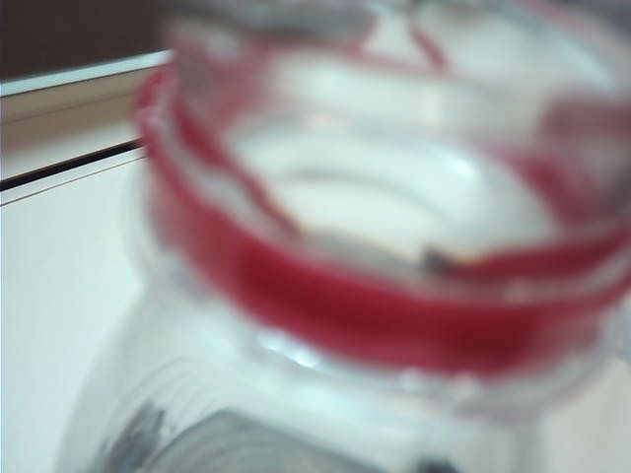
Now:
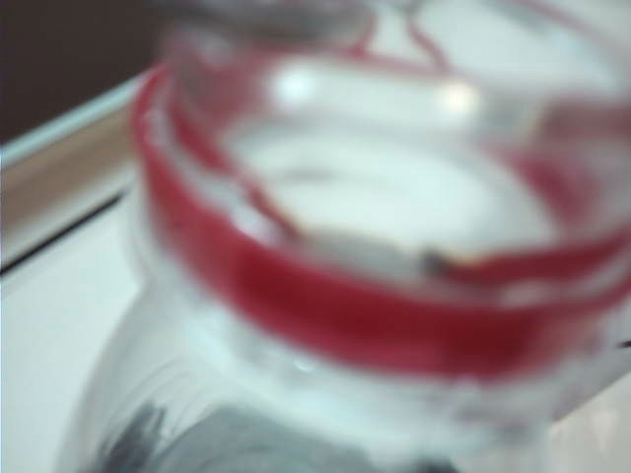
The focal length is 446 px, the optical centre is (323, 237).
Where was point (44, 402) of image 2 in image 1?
[56, 291]
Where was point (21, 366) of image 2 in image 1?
[30, 259]
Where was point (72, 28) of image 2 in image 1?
out of view
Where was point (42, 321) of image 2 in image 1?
[53, 227]
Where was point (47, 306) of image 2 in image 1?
[58, 216]
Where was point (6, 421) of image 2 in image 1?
[13, 301]
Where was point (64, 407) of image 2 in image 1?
[78, 297]
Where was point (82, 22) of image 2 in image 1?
out of view
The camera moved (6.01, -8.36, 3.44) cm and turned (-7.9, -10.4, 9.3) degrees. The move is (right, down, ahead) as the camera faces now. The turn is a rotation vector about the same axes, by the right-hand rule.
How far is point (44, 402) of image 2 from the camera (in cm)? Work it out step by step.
Match in image 1: (56, 291)
Lens distortion: small
With the camera's turn undone = (56, 291) rotated by (7.9, 10.4, -9.3) degrees = (164, 260)
Parallax in y = 260 - 402 = -142 px
Pixels from centre = 260 - 237 = 23 px
Depth = (focal length * move down - pixels from centre * move ahead) / parallax = (446 * (-8.36) - 23 * 3.44) / (-142) = (-3728.56 - 79.12) / (-142) = -3807.68 / (-142) = 26.8 cm
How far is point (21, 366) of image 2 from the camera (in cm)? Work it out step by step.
Match in image 1: (30, 259)
Lens distortion: small
With the camera's turn undone = (30, 259) rotated by (7.9, 10.4, -9.3) degrees = (137, 235)
Parallax in y = 235 - 366 = -131 px
Pixels from centre = 235 - 237 = -2 px
Depth = (focal length * move down - pixels from centre * move ahead) / parallax = (446 * (-8.36) - (-2) * 3.44) / (-131) = (-3728.56 - (-6.88)) / (-131) = -3721.68 / (-131) = 28.4 cm
